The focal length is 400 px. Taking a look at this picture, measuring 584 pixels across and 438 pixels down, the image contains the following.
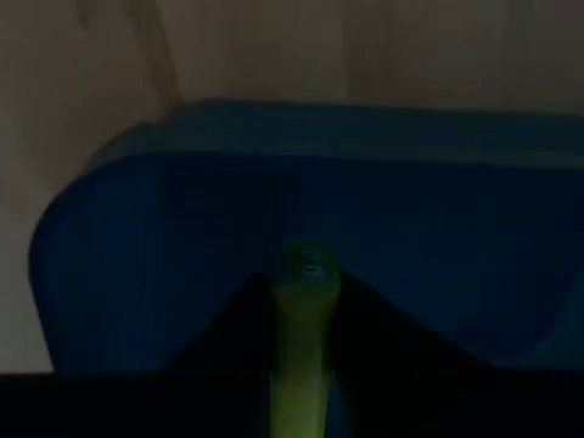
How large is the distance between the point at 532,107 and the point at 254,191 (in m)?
0.094

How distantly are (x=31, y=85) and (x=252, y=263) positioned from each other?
0.075 metres

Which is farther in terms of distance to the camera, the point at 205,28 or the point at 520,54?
the point at 520,54

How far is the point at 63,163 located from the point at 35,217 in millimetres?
20

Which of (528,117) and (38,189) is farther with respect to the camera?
(528,117)

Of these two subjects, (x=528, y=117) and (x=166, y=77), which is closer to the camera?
(x=166, y=77)

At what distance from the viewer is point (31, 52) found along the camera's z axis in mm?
94

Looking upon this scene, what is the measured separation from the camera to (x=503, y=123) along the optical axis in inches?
4.91

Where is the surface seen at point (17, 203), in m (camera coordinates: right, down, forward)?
(-0.081, -0.004, 0.110)

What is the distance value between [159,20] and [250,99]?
0.099 feet

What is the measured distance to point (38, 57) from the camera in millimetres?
95

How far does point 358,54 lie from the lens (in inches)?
4.37

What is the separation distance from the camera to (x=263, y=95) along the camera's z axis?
11.1 cm

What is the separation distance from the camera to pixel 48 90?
0.323 feet

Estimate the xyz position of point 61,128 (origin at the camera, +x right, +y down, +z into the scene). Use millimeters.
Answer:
(-63, -25, 103)

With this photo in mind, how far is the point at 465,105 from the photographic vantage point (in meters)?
0.125

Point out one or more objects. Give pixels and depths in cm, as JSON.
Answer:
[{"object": "lime green block", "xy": [302, 319], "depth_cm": 8.4}]

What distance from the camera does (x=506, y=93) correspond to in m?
0.126
